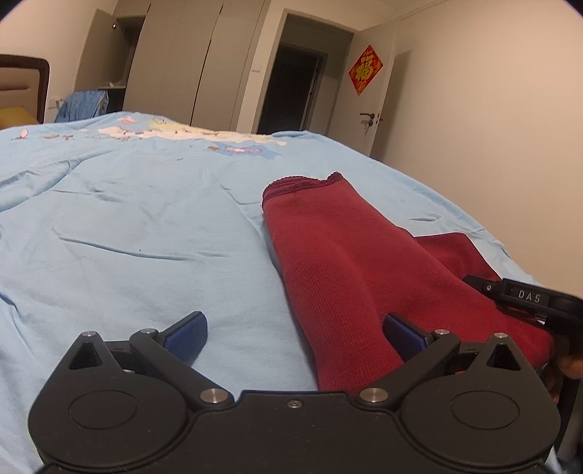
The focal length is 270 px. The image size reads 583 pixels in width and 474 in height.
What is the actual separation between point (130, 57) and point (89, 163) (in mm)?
3349

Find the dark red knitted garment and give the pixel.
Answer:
(349, 262)

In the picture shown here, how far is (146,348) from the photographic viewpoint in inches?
3.14

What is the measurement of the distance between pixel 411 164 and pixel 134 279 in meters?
2.28

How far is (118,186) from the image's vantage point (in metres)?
0.29

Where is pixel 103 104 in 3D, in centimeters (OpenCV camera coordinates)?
(-176.9, -135.6, 171.6)

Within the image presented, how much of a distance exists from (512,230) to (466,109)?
0.93 meters

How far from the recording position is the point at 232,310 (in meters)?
0.17

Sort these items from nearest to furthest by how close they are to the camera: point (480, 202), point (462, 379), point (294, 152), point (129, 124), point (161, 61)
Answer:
point (462, 379) → point (294, 152) → point (129, 124) → point (480, 202) → point (161, 61)

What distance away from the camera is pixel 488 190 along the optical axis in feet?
4.51

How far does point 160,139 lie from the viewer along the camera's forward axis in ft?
2.40

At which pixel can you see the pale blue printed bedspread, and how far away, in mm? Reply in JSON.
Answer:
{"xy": [145, 226], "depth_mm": 227}

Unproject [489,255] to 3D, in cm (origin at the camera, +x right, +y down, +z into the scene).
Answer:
(31.2, 0.1, 37.3)

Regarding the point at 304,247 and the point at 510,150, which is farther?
the point at 510,150

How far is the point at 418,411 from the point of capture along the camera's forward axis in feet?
0.18

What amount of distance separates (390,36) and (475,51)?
2.585ft

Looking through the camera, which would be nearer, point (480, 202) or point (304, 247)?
point (304, 247)

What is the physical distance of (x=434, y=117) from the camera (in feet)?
5.83

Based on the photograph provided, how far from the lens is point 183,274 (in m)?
0.18
